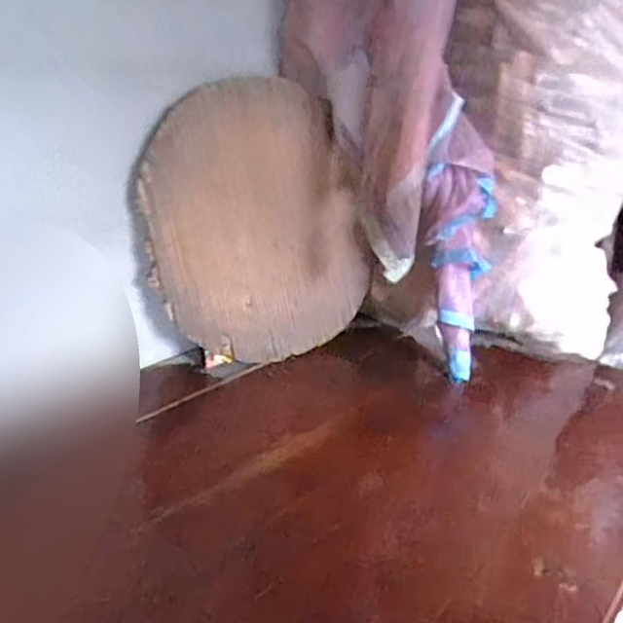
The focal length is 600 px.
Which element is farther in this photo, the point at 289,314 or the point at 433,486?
the point at 289,314

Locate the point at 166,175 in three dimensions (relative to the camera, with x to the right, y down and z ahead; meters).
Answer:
(-0.192, -0.181, 0.802)

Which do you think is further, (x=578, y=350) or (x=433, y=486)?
(x=578, y=350)

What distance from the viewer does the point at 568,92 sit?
115.2 cm

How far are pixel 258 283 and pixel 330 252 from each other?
152mm

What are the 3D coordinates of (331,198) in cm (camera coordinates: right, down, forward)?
(3.2, -18.0, 95.5)

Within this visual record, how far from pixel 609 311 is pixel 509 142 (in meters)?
0.346

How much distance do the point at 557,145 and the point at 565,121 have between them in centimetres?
5.7

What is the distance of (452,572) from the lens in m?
0.561

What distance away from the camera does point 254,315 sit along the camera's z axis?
919 millimetres

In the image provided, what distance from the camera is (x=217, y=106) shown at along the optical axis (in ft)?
2.793

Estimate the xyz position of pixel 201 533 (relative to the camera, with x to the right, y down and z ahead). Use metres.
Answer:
(-0.104, 0.210, 0.569)

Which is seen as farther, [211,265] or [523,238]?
[523,238]

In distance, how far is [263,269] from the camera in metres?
0.920

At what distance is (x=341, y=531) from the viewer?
0.597 m

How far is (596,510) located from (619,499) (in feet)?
0.138

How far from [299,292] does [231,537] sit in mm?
473

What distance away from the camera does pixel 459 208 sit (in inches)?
36.53

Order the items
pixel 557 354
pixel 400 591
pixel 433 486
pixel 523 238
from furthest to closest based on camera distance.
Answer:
pixel 557 354, pixel 523 238, pixel 433 486, pixel 400 591

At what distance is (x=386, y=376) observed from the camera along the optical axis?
93.8 cm

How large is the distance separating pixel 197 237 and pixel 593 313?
718mm

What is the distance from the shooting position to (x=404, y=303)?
1.043 m

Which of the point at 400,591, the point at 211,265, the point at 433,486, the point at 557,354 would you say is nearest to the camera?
the point at 400,591
